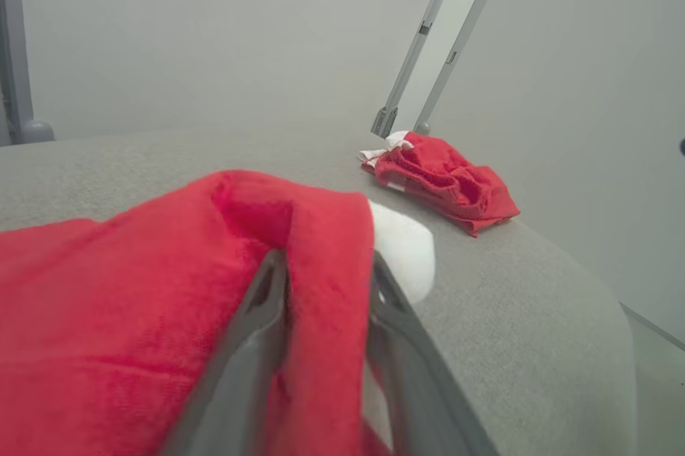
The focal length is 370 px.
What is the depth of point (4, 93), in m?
0.48
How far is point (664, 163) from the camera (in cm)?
78.6
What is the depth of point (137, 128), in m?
0.65
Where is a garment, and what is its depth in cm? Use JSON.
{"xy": [418, 167], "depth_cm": 38.2}
